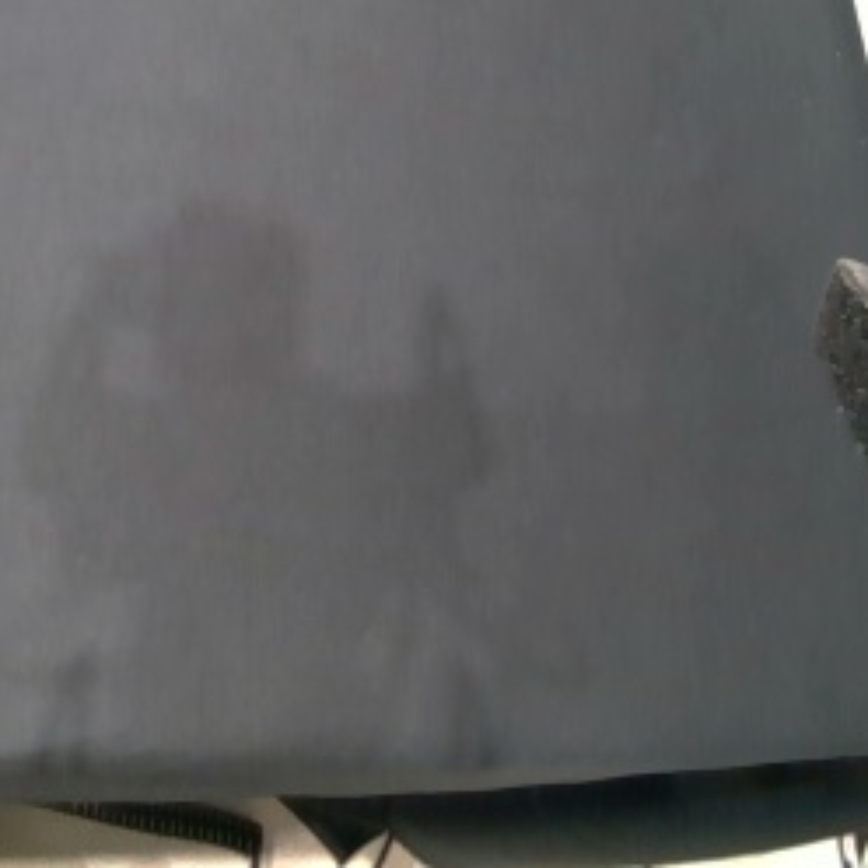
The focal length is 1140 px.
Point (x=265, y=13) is 0.0 cm above the table.
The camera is 31.5 cm above the table.
